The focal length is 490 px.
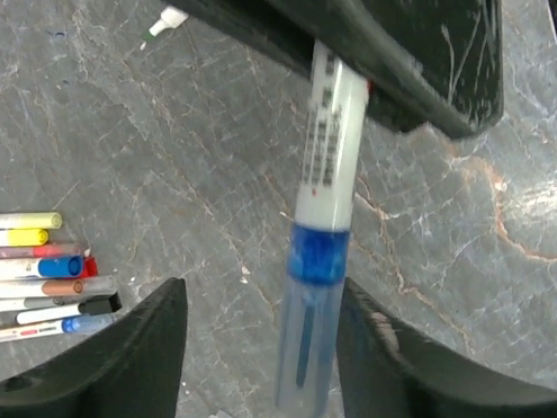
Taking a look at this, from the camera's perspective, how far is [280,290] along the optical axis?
326 mm

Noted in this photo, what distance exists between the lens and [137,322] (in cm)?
10.4

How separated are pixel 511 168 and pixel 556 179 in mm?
23

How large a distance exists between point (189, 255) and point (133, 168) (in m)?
0.072

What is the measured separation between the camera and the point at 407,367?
0.263 ft

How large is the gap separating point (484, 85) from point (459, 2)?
0.017m

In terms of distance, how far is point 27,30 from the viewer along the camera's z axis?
0.339 metres

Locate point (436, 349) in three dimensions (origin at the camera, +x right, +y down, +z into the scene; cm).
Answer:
(2.9, 2.6, 9.0)

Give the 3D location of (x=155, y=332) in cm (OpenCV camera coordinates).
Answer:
(-2.6, 2.6, 10.0)

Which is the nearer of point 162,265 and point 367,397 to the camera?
point 367,397

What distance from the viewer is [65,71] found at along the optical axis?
33.7cm

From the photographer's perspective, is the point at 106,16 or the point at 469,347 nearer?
the point at 469,347

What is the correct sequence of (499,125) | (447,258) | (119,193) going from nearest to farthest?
1. (499,125)
2. (447,258)
3. (119,193)

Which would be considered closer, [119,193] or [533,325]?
[533,325]

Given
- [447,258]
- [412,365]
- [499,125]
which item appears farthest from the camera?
[447,258]

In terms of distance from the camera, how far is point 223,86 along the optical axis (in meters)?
0.307

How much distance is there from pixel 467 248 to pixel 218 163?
0.531 feet

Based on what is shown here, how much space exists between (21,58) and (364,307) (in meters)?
0.335

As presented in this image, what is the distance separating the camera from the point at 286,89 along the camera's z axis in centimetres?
29.6

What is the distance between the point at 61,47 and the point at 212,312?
212 mm

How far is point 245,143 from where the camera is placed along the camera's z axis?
311 mm

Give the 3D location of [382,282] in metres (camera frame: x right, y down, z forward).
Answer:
(0.064, 0.046, 0.305)

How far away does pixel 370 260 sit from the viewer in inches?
11.97
